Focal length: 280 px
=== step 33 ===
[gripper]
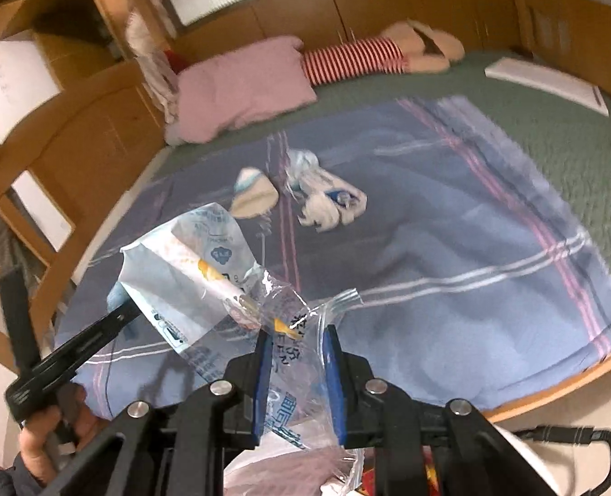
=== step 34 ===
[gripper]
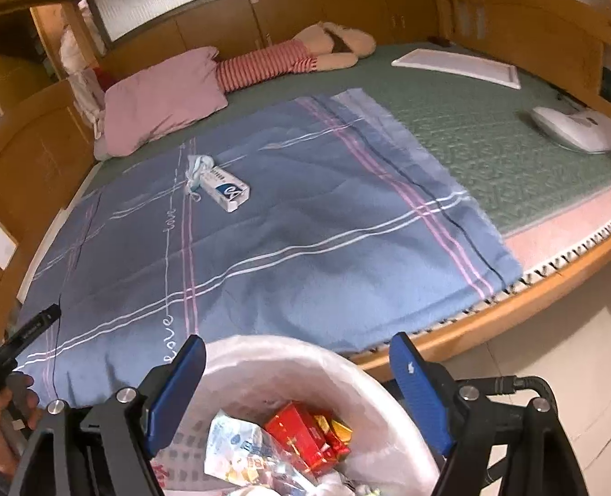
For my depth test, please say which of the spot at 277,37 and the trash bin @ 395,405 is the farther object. That would be the spot at 277,37.
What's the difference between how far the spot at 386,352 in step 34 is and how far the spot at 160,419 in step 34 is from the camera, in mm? Depth difference is 211 mm.
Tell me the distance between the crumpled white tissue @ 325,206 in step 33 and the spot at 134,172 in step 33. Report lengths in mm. About 797 mm, straight-line.
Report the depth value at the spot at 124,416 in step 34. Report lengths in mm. Its depth is about 57 mm.
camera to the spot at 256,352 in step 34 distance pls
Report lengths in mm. Around 204 mm.
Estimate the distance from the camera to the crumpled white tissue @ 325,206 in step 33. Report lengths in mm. The camera is 372 mm from the crumpled white tissue @ 325,206 in step 33.
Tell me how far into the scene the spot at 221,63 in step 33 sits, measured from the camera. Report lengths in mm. Roughly 886 mm from the viewpoint.
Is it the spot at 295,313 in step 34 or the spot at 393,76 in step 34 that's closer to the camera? The closer one is the spot at 295,313 in step 34.
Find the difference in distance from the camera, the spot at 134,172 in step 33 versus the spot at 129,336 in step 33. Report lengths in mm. That's about 455 mm.
